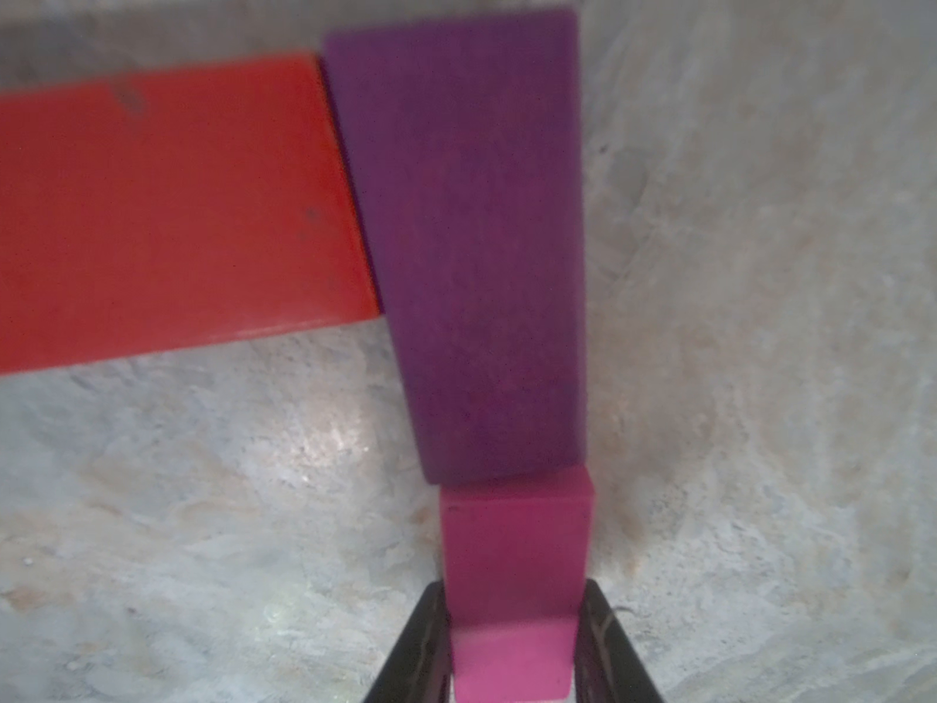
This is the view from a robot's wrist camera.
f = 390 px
Is the separation between the magenta block at 515,548 and the tool tip below 0.6 inches? Answer: no
